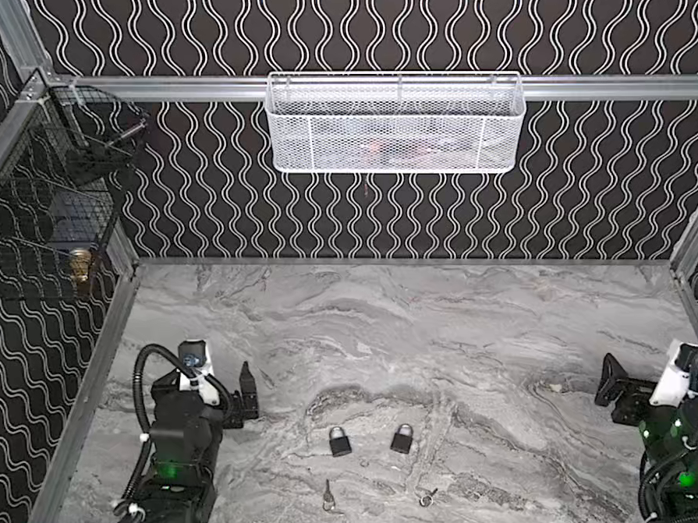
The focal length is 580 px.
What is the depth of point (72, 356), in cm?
107.0
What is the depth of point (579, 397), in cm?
102.2
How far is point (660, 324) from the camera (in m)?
1.126
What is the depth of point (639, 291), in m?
1.185
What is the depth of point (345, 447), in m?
0.953
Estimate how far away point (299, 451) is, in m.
0.955
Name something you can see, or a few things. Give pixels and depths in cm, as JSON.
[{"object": "black wire basket", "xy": [48, 212], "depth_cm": 92.0}, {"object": "brass object in basket", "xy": [80, 258], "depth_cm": 82.0}]
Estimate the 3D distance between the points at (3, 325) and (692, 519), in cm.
93.7
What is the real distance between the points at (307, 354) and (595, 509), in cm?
55.1
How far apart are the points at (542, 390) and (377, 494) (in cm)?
35.3
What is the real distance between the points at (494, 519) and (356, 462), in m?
0.234
